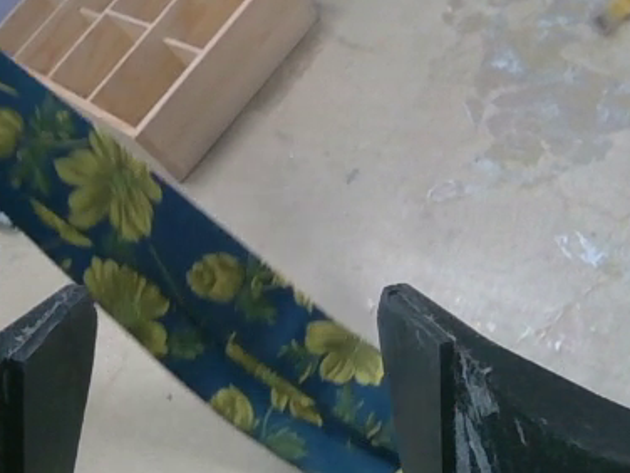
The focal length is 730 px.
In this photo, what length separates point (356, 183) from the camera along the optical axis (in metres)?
0.428

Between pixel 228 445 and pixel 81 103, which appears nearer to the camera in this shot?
pixel 228 445

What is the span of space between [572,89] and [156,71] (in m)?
0.293

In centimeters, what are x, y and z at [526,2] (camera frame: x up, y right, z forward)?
(13.9, 12.4, 44.1)

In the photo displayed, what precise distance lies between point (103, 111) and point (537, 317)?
0.317 meters

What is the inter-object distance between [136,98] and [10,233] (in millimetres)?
158

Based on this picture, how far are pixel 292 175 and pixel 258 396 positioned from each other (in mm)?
194

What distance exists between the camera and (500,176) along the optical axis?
1.264 feet

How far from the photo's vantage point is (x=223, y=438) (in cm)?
37.8

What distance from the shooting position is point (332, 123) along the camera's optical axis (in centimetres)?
46.3

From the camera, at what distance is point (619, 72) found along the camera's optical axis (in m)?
0.386

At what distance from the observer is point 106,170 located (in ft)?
0.812

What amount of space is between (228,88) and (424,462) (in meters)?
0.409

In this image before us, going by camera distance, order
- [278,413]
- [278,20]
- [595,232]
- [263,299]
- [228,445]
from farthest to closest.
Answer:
[278,20] > [228,445] > [595,232] > [278,413] > [263,299]

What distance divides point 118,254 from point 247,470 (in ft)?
0.517

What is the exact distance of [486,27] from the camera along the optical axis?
446mm

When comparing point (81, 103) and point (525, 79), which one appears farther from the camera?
point (81, 103)

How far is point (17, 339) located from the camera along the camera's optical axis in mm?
106

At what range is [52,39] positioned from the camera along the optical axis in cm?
62.3

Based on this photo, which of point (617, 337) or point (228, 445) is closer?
point (617, 337)

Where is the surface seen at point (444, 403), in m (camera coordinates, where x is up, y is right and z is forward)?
(-0.024, 0.018, 0.106)

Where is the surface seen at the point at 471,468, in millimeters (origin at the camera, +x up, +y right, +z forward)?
(-29, 20, 95)

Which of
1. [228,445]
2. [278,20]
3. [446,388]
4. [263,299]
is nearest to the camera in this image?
[446,388]
